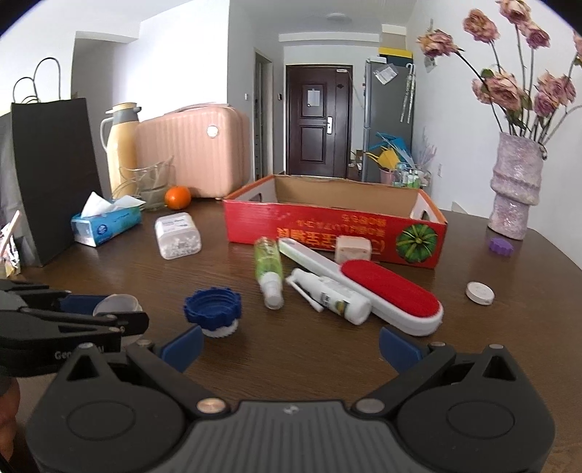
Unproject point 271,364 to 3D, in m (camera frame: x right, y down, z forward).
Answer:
(-0.017, 0.085, 0.217)

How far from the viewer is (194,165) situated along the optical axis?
61.6 centimetres

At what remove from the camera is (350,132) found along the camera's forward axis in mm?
4315

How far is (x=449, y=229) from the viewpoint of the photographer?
1.678ft

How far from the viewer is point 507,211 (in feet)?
1.56

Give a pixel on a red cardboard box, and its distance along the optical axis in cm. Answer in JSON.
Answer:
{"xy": [327, 226], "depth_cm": 37.1}

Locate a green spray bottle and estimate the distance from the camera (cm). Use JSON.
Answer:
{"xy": [269, 265], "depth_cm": 30.9}

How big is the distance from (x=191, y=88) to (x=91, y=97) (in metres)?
2.00

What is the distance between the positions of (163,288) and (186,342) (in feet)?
0.77

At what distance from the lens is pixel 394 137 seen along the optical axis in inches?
95.35

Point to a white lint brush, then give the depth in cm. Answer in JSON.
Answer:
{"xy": [382, 291], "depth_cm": 26.1}

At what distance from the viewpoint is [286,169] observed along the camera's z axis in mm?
4912

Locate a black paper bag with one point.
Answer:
(54, 170)

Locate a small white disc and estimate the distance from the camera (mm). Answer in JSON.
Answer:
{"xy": [479, 293], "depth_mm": 286}

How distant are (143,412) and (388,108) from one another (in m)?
3.27

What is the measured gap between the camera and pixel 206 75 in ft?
7.66

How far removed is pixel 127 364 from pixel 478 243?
1.892 feet

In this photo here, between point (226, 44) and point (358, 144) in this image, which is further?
point (358, 144)

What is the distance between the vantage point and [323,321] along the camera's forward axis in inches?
10.48

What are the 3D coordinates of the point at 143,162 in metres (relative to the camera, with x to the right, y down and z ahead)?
(-0.411, -0.278, 0.629)

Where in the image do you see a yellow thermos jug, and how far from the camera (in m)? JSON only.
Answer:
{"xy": [118, 149], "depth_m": 0.630}

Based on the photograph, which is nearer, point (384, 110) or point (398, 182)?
point (398, 182)

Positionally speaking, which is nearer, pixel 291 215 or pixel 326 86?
pixel 291 215
